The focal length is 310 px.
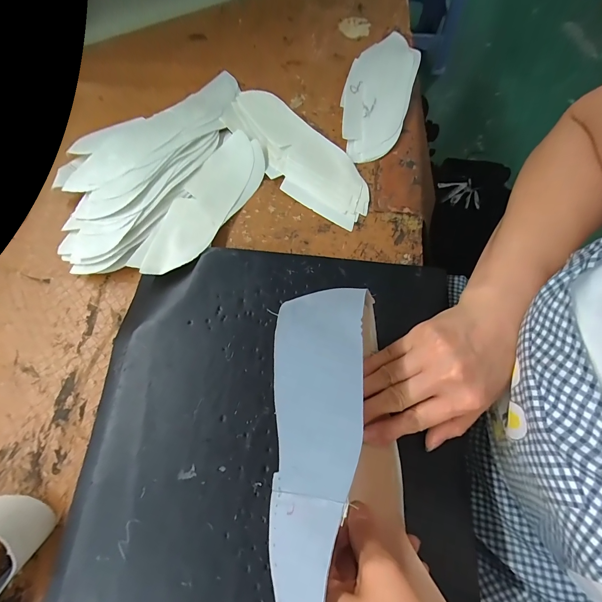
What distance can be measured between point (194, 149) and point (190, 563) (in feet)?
1.287

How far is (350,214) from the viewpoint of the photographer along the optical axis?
36.9cm

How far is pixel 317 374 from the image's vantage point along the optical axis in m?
0.207

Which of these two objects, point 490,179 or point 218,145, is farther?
point 490,179

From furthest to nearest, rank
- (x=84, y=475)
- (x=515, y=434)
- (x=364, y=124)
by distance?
(x=364, y=124)
(x=84, y=475)
(x=515, y=434)

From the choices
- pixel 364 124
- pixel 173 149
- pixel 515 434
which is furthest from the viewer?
pixel 364 124

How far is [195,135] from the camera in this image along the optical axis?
37.0cm

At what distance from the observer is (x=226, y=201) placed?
0.358 meters

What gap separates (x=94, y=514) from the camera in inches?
9.54

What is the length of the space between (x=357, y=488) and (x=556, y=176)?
314 millimetres

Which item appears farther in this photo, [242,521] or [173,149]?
[173,149]

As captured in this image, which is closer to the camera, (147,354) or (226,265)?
(147,354)

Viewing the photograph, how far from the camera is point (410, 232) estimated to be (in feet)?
1.194

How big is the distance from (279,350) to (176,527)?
6.43 inches

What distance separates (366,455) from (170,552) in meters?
0.166

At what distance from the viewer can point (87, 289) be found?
0.325m

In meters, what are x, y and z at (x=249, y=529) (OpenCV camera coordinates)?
(-0.040, 0.177, 0.243)

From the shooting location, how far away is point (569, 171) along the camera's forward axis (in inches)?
10.55

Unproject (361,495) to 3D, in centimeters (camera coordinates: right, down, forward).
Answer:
(4.8, 15.5, 24.9)

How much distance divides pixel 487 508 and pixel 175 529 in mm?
297

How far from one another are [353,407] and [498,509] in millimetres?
241

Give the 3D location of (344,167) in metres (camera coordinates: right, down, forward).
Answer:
(0.054, -0.167, 0.391)

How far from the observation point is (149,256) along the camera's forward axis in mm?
310
